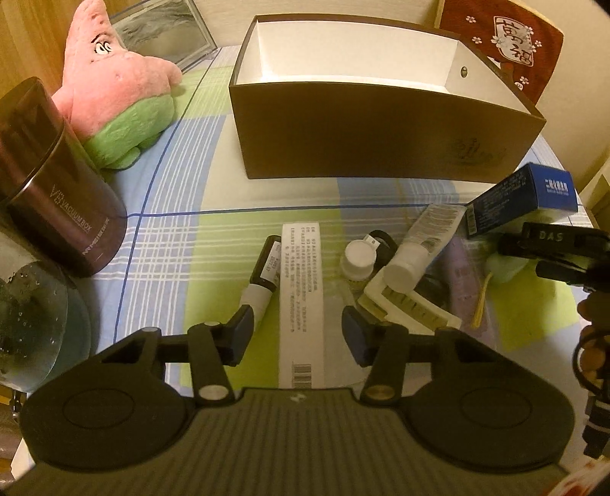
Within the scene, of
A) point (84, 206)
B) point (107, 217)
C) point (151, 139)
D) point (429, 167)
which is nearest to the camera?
point (84, 206)

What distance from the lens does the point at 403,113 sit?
0.737 ft

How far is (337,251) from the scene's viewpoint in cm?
26.4

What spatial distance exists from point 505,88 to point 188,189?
42.7 centimetres

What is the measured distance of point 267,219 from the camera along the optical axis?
0.281 m

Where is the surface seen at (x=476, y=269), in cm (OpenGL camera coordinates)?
(18.2, -2.7, -24.6)

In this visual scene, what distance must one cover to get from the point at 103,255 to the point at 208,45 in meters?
0.470

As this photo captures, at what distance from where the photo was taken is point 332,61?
0.395m

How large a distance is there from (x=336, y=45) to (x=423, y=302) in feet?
1.295

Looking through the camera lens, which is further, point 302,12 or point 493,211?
point 302,12

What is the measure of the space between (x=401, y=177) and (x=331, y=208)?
9.6cm

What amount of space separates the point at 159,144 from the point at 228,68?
0.226m

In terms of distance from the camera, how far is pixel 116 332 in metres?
0.218

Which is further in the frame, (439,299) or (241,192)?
(241,192)

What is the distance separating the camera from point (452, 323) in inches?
7.77

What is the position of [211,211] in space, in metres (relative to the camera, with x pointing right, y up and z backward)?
(-0.090, 0.032, -0.286)

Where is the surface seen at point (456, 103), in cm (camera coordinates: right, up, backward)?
(14.5, 12.6, -20.8)

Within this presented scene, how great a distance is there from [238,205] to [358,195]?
0.126 m

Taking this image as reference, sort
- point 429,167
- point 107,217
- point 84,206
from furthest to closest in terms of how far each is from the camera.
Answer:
point 429,167 → point 107,217 → point 84,206

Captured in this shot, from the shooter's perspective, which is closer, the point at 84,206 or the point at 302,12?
the point at 84,206

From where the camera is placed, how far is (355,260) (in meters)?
0.207

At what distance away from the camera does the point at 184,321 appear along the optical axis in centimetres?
22.8

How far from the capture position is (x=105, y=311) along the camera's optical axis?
22.8cm
